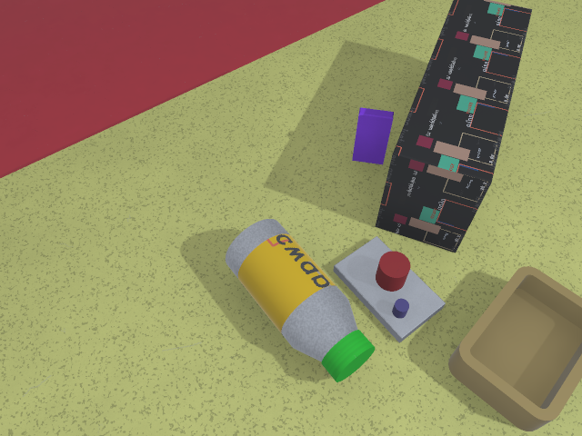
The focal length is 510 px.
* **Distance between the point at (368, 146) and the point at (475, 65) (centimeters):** 9
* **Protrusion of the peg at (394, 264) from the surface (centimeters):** 2
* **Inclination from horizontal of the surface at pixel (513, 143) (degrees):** 0
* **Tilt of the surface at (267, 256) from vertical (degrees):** 77
